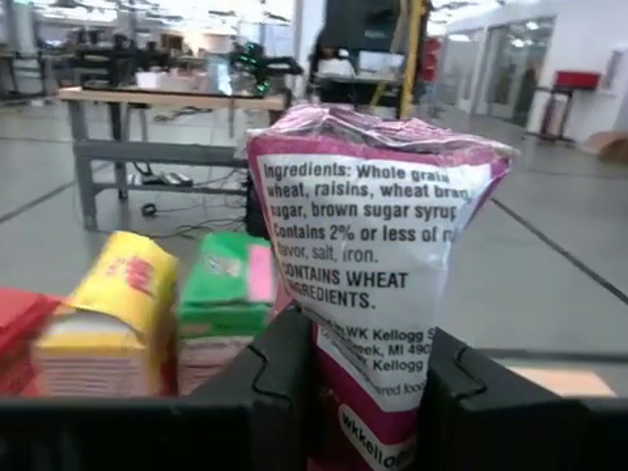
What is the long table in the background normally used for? It is normally used as a surface for working and for placing equipment.
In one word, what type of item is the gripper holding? Package
How much deeper does the green box located at (220, 295) sit in the image than the pink-and-white cereal bag located at (368, 224)? Around 0.12 metres deeper.
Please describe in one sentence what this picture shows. A dark gripper holds up a pink-and-white food package with printed ingredients, with red, yellow and green packages nearby and a workshop-like room with a workbench in the background.
